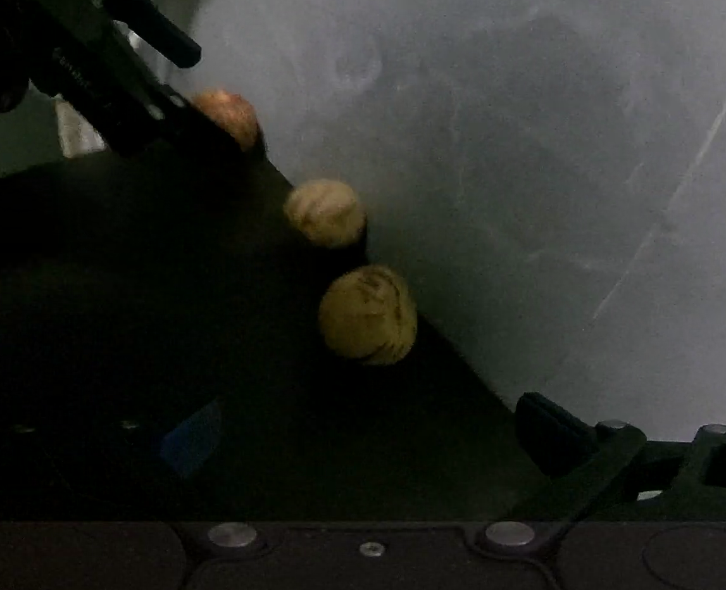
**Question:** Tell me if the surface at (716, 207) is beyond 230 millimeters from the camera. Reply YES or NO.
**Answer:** NO

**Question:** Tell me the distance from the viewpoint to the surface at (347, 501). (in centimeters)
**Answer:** I'd estimate 20.9 centimeters.

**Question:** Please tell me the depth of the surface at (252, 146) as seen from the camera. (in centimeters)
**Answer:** It's 39.7 centimeters away.

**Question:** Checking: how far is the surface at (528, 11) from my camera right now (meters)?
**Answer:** It's roughly 0.175 meters from the lens.

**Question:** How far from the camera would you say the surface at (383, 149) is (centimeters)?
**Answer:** Looks like 28.1 centimeters.

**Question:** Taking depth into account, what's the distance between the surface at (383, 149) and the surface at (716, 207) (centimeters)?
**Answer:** Around 19.3 centimeters.

